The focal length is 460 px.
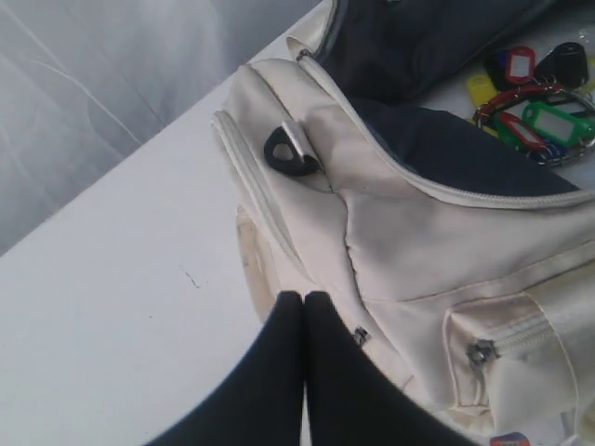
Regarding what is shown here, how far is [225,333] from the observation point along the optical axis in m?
0.43

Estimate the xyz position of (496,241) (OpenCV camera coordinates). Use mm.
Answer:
(91, 17, 209)

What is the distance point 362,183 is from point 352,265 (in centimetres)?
6.0

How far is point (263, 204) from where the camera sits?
0.27m

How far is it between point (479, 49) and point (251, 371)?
0.40 metres

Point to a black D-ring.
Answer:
[289,151]

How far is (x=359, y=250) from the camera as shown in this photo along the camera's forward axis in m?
0.22

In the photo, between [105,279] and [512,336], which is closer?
[512,336]

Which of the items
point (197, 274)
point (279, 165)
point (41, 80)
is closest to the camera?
point (279, 165)

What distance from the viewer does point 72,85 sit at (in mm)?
647

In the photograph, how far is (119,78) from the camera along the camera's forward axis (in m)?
0.68

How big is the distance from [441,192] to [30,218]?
2.249 ft

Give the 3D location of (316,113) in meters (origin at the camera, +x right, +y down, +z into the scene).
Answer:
(0.014, -0.061, 0.312)

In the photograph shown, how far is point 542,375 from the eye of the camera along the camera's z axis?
0.20 meters

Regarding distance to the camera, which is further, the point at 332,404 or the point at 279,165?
the point at 279,165

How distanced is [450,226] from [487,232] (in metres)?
0.02

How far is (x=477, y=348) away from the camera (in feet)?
0.67

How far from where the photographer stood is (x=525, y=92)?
1.223 ft
